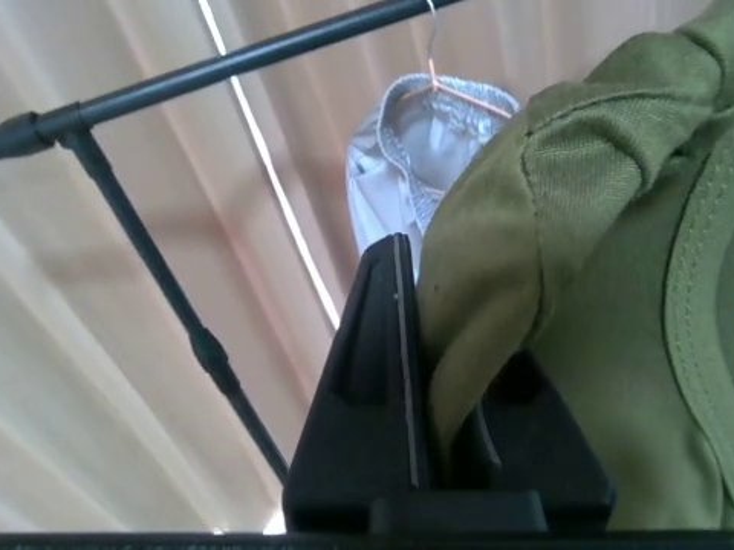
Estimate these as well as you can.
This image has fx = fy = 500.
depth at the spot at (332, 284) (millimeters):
888
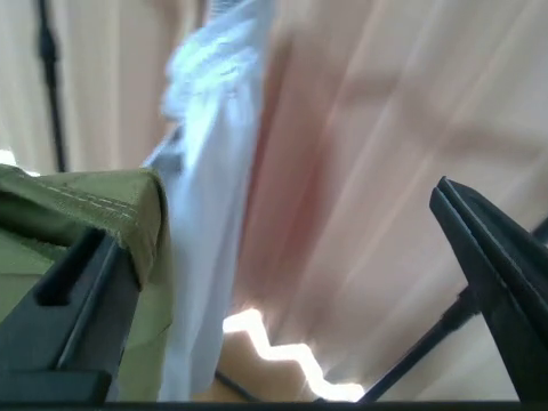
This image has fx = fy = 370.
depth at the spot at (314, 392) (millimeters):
1069
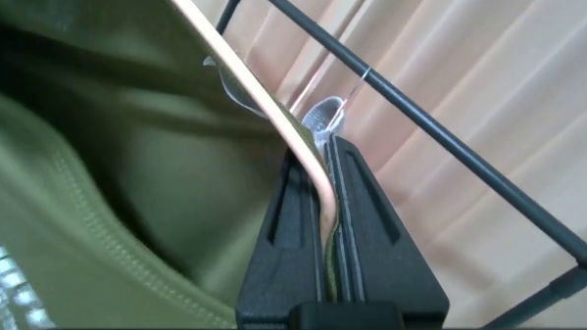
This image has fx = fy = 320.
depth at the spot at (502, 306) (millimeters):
583
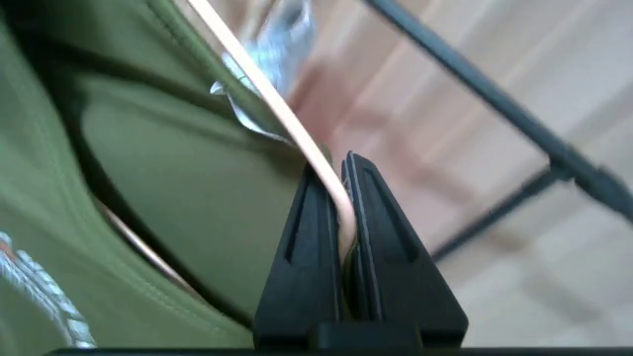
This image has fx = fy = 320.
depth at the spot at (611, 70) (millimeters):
411
